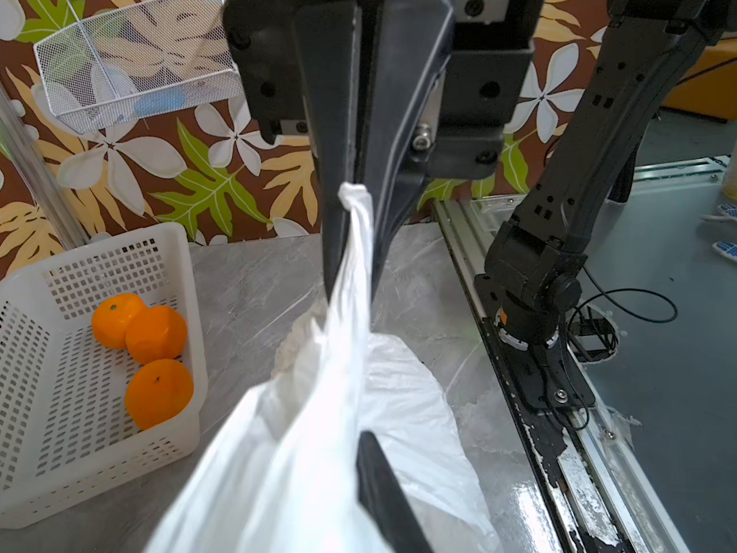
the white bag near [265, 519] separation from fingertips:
3 centimeters
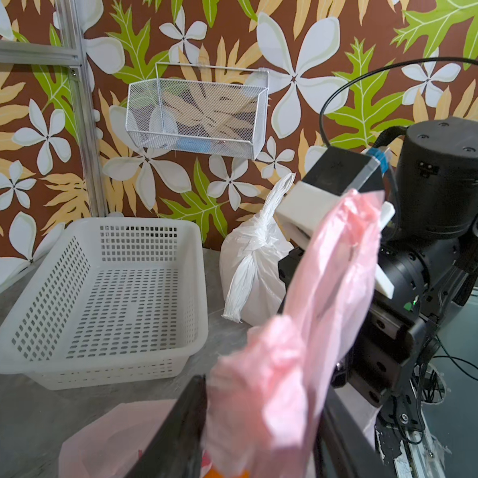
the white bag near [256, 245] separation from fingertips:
43 centimeters
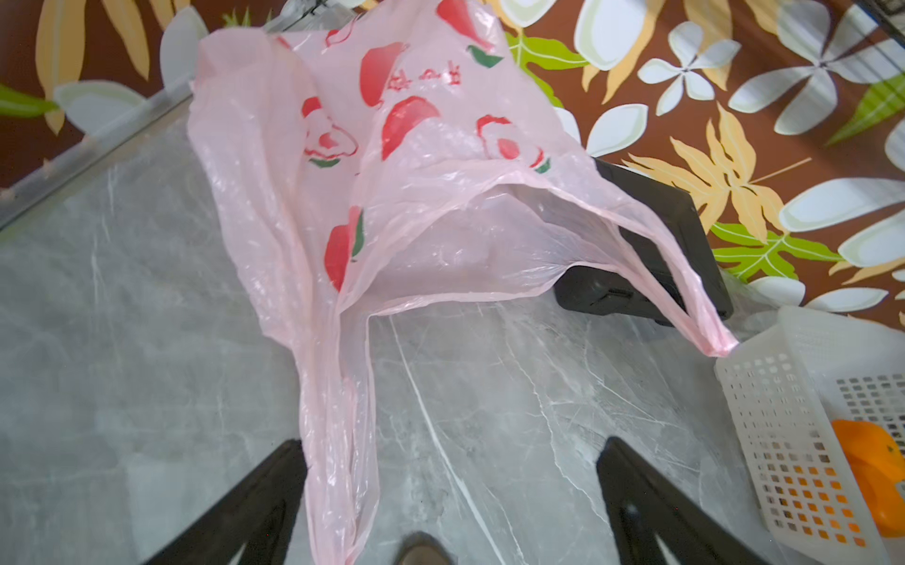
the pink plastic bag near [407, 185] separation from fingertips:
15 centimeters
